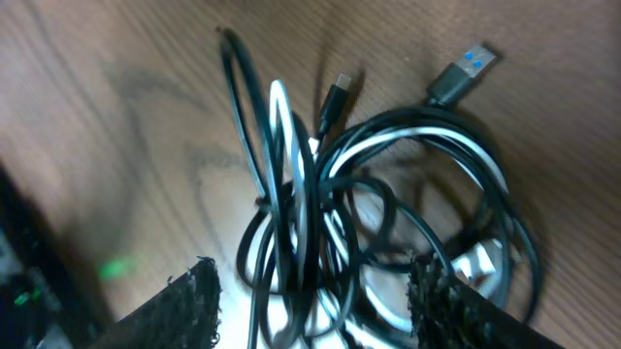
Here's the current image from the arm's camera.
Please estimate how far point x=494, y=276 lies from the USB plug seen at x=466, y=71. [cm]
9.6 centimeters
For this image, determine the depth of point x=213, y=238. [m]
0.216 meters
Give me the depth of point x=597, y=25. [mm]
136 millimeters
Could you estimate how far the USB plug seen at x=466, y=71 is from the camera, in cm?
14.5 centimeters
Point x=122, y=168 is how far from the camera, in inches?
9.8 inches
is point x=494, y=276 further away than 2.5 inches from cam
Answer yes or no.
yes
